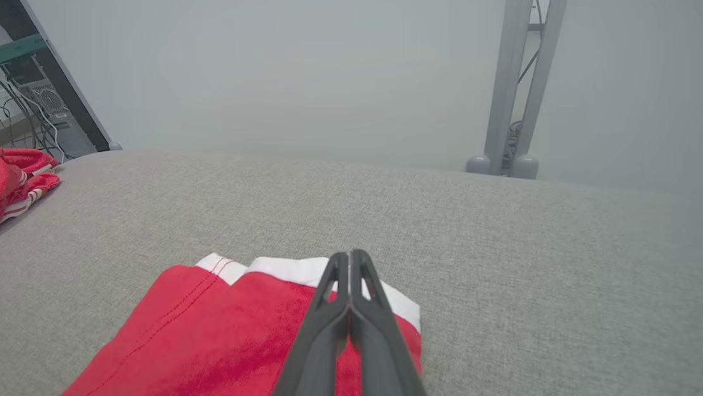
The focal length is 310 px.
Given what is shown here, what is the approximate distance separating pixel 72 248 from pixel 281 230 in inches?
7.42

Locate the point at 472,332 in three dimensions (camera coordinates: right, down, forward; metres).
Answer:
(0.062, 0.069, 0.155)

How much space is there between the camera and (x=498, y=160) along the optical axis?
57.0cm

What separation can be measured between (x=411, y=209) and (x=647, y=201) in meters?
0.183

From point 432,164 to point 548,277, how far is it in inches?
17.26

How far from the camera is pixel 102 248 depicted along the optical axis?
253 millimetres

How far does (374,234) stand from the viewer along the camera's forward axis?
22.9 cm

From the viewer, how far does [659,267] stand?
18.0cm

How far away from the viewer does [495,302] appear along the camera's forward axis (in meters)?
0.169

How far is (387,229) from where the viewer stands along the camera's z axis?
23.4 centimetres

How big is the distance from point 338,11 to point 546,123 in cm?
36.9

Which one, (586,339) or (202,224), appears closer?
(586,339)

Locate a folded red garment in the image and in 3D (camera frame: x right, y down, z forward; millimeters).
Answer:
(204, 353), at (-61, 64, 121)

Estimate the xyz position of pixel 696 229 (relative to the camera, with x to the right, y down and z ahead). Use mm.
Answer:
(236, 21, 207)

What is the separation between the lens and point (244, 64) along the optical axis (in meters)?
0.614

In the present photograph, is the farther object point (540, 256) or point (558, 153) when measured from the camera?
point (558, 153)

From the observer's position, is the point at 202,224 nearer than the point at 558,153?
Yes

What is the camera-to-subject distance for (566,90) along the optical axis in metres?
0.478
